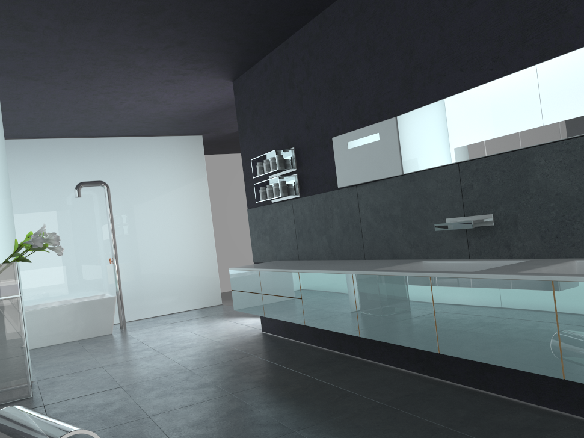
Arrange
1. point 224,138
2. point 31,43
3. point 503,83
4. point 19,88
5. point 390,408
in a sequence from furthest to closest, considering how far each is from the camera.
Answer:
point 224,138 > point 19,88 > point 31,43 > point 390,408 > point 503,83

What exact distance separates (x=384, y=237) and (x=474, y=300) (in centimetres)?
193

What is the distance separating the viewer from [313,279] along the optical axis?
5033 millimetres

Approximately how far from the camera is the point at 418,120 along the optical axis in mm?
4608

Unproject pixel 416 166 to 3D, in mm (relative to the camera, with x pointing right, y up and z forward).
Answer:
(1093, 462, 4684)

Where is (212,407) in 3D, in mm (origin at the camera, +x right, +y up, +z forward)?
(-711, -1676, 4716)

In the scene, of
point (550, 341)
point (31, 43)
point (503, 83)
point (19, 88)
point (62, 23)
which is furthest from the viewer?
point (19, 88)

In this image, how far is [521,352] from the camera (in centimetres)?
304

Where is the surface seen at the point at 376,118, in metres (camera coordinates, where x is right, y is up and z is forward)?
(0.82, 0.97, 5.17)

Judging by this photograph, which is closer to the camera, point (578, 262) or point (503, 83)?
point (578, 262)

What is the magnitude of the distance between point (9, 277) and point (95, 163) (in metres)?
5.31

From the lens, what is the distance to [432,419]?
151 inches

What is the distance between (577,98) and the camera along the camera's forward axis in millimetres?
3354

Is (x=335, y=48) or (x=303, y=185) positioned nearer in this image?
(x=335, y=48)

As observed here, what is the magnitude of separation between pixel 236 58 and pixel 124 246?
5.40 m

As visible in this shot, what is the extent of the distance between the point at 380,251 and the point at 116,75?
4315 millimetres

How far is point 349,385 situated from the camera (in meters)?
4.89

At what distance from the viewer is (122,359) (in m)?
7.22

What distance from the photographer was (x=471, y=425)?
3.66m

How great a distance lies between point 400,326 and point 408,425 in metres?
0.69

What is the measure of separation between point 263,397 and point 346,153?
2518mm

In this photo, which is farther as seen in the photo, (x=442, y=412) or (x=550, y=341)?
(x=442, y=412)

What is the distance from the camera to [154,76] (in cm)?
736
